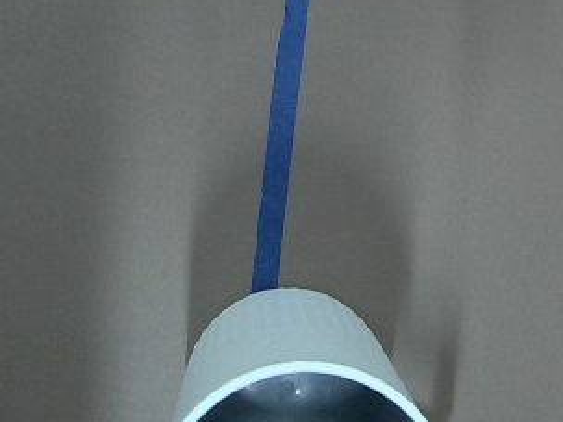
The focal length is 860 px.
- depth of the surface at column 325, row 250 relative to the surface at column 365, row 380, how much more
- 91 millimeters
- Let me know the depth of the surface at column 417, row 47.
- 316 millimeters
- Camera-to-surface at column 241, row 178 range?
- 320 millimeters
